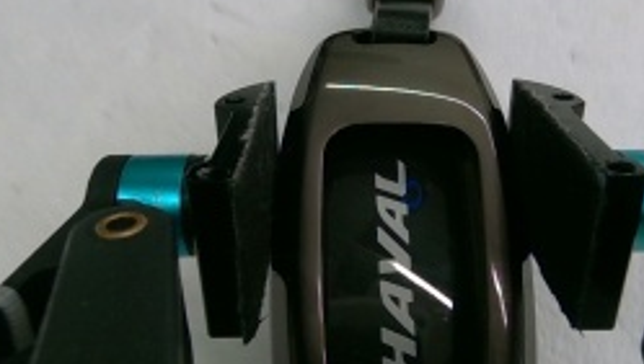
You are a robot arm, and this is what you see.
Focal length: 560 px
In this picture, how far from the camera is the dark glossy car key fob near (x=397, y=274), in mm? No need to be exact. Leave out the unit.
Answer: 93
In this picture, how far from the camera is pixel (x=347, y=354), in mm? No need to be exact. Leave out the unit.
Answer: 89
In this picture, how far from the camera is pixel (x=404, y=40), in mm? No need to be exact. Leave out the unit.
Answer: 120
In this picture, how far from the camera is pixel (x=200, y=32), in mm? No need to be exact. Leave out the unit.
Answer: 157
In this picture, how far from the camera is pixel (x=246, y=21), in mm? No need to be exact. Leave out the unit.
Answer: 157
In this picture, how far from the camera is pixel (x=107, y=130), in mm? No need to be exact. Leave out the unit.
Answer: 147
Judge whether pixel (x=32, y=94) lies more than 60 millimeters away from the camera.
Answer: Yes
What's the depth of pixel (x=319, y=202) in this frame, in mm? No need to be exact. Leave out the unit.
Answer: 95
